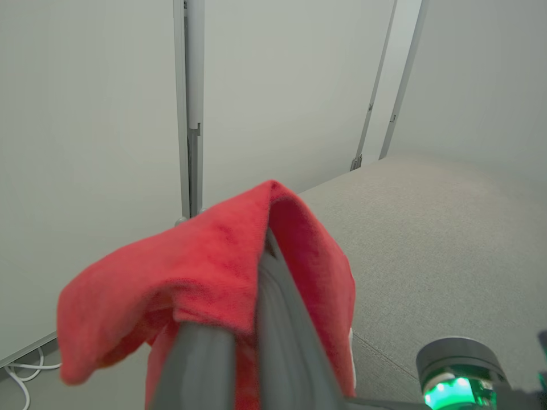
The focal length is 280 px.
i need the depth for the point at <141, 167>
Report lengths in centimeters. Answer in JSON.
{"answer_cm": 62.4}
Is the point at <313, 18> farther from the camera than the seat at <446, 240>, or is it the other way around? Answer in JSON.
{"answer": "point at <313, 18>"}
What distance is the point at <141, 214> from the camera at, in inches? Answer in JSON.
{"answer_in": 26.4}
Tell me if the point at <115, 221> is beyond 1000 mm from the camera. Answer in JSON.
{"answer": false}
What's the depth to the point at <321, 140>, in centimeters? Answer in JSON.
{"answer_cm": 120.7}
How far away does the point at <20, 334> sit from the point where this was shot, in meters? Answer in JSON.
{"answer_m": 0.538}
